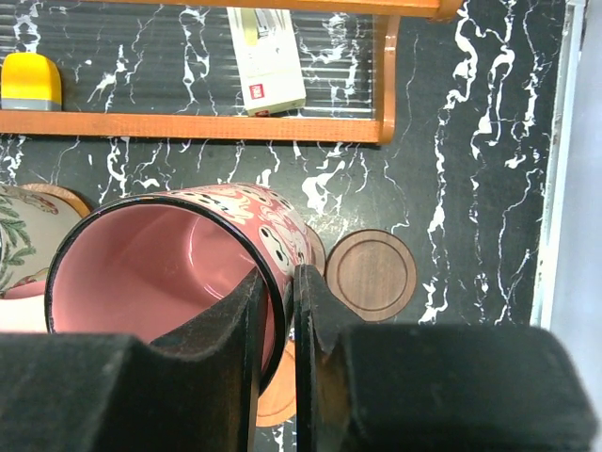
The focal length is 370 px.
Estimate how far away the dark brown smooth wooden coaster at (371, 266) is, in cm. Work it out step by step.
True size ≈ 8.8 cm
Opposite edges: (339, 243), (407, 302)
Apparent size = √((407 - 339)² + (302 - 243)²) = 90 px
Depth = focal length · true size / apparent size = 370 · 8.8 / 90 = 36.2 cm
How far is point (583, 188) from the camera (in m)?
0.389
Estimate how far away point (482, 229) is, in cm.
37.4
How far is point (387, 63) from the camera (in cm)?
33.2
